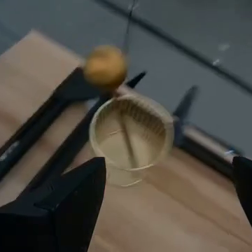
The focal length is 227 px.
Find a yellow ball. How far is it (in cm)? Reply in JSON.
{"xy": [106, 66], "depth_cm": 20.7}
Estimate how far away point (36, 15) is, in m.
1.41
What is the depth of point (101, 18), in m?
1.50
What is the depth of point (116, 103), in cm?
30.6
